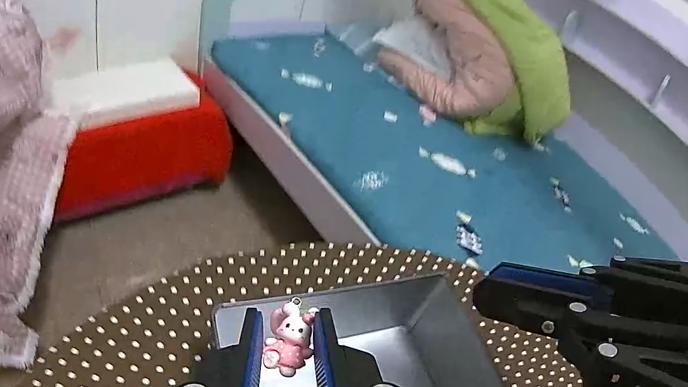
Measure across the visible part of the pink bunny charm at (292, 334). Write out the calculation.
True size ≈ 2.4 cm
Opposite edges: (282, 375), (299, 306)
Size in the image = sqrt((299 - 282)^2 + (375 - 306)^2) = 71 px
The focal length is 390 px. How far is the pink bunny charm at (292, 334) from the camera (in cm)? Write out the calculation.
Distance from the camera = focal length * true size / size in the image = 390 * 2.4 / 71 = 13.2 cm
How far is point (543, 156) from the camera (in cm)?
116.3
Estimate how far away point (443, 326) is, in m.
0.22
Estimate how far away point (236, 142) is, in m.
1.47
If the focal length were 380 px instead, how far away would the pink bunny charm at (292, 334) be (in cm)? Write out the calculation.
Distance from the camera = focal length * true size / size in the image = 380 * 2.4 / 71 = 12.8 cm
